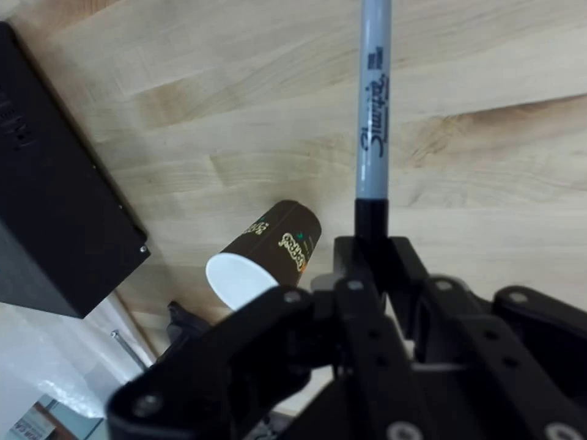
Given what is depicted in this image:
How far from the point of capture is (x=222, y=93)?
0.43 m

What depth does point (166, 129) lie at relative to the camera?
50.7 cm

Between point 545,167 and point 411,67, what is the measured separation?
0.401 ft

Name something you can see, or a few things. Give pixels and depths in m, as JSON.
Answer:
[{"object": "cup", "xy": [278, 242], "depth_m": 0.423}]

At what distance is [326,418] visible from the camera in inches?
3.25

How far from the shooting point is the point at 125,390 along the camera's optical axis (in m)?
0.09

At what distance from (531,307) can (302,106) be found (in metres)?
0.31

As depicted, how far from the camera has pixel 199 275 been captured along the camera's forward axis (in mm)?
668

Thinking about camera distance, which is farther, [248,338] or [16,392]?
[16,392]

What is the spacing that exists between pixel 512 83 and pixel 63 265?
1.712 feet

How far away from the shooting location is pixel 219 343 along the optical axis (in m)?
0.10

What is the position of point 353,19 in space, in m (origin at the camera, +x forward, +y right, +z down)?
(0.332, 0.044, -0.148)

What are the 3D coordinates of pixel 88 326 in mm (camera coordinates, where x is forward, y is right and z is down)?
(914, -418, 217)

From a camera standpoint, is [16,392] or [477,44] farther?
[16,392]

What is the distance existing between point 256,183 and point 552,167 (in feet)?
0.92

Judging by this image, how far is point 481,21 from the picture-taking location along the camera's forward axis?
0.29 meters

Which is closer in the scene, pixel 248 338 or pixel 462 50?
pixel 248 338

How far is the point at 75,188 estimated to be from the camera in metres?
0.57
